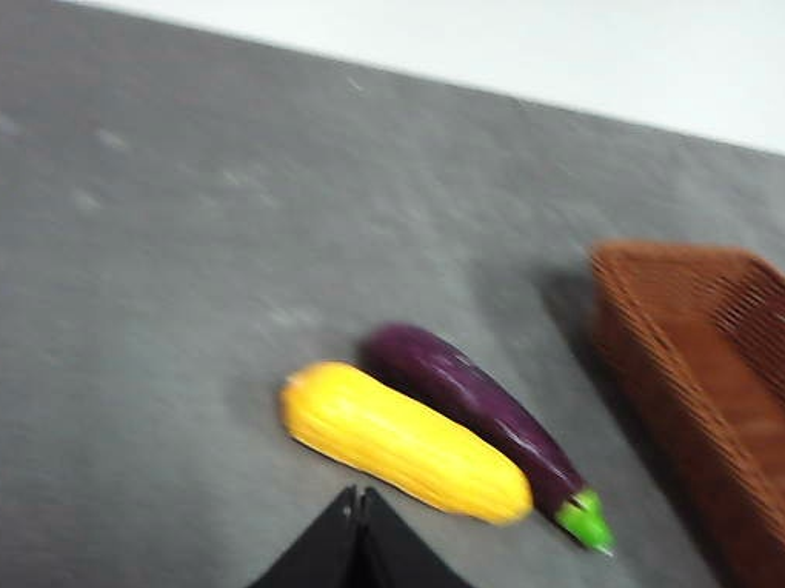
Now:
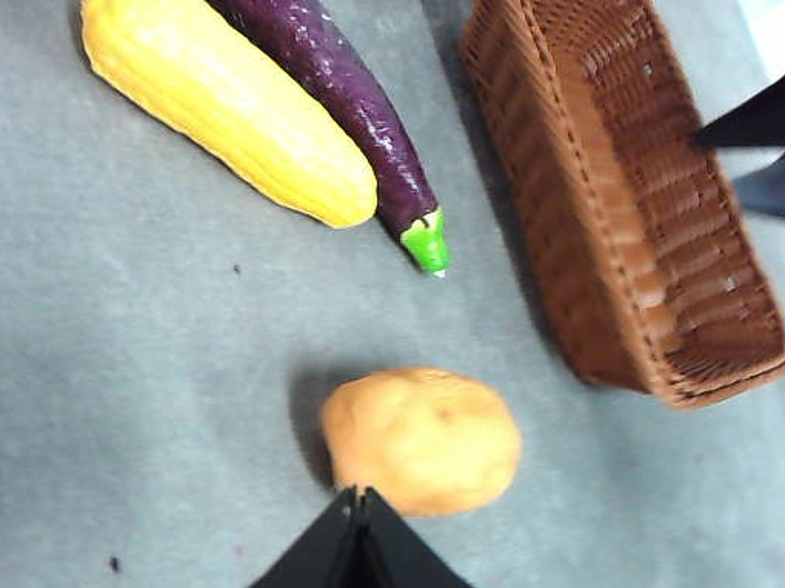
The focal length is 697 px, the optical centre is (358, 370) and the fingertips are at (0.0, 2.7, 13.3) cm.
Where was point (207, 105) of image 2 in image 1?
[376, 448]
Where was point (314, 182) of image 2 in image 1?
[468, 489]
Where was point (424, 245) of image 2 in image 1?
[582, 525]
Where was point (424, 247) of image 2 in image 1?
[582, 526]
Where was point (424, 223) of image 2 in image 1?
[578, 507]
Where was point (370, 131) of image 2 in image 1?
[512, 438]
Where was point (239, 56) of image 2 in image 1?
[397, 409]
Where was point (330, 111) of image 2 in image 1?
[476, 428]
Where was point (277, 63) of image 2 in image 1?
[429, 401]
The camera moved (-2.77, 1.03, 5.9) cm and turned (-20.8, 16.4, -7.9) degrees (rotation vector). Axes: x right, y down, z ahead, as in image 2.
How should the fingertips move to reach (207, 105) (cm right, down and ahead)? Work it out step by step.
In image 1: (376, 448)
Lens distortion: small
Without the rotation = (376, 448) rotated by (20.8, -16.4, 7.9) degrees = (175, 175)
Disparity in y = 175 - 105 = 70 px
Pixels from centre = 175 - 370 = -195 px
Depth = (focal length × move down - pixels from centre × move ahead) / disparity = (697 × 1.03 - (-195) × 5.9) / 70 = (717.91 - (-1150.5)) / 70 = 1868.41 / 70 = 26.7 cm
Right of the camera = (x - centre x) × depth / focal length = (207 - 358) × 26.7 / 697 = -5.8 cm
Down from the camera = (y - centre y) × depth / focal length = (105 - 370) × 26.7 / 697 = -10.2 cm
Offset = (right, down, depth) - fingertips = (-5.8, -10.2, 26.7) - (0.0, 2.7, 13.3) = (-5.8, -12.9, 13.4) cm
If I closed now, would that point be between the fingertips? no
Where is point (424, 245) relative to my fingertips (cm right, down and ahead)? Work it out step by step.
In image 1: (582, 525)
Lens distortion: small
Without the rotation = (582, 525) rotated by (20.8, -16.4, 7.9) degrees = (367, 281)
Disparity in x = 367 - 424 = -57 px
Pixels from centre = 367 - 358 = 9 px
Depth = (focal length × move right - pixels from centre × move ahead) / disparity = (697 × (-2.77) - 9 × 5.9) / (-57) = (-1930.69 - 53.1) / (-57) = -1983.79 / (-57) = 34.8 cm
Right of the camera = (x - centre x) × depth / focal length = (424 - 358) × 34.8 / 697 = 3.3 cm
Down from the camera = (y - centre y) × depth / focal length = (245 - 370) × 34.8 / 697 = -6.2 cm
Offset = (right, down, depth) - fingertips = (3.3, -6.2, 34.8) - (0.0, 2.7, 13.3) = (3.3, -8.9, 21.5) cm
If I closed now, would that point be between the fingertips? no
